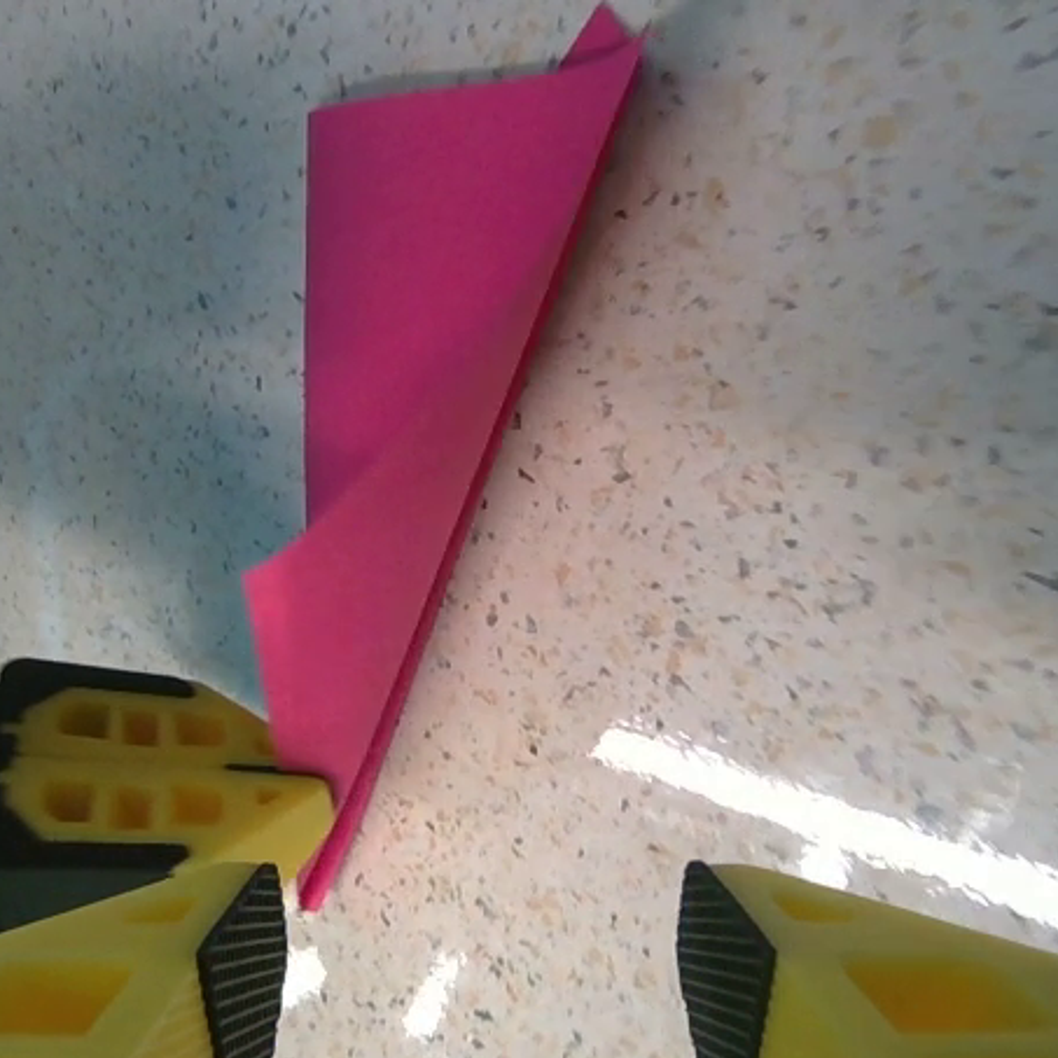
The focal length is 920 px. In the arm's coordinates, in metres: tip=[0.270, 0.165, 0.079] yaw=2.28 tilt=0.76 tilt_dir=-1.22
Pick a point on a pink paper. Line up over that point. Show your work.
Pink paper: pixel (447, 192)
Going straight down, the gripper lands at: (779, 712)
Error right in the image: about -0.067 m
Error up in the image: about 0.086 m
Image right, in the arm's axes = (cos(yaw), sin(yaw)) = (cos(2.28), sin(2.28)) = (-0.651, 0.759)
Image up, in the arm's axes = (-sin(yaw), cos(yaw)) = (-0.759, -0.651)
Move = error right * image right + error up * image up = -0.067 * (-0.651, 0.759) + 0.086 * (-0.759, -0.651) = (-0.022, -0.107) m
Goal = tip + move = (0.270, 0.165) + (-0.022, -0.107) = (0.248, 0.058) m
Distance to move = sqrt((-0.022)^2 + (-0.107)^2) = 0.109 m
Already lined up (within 0.02 m)? 0.109 >= 0.02, so no
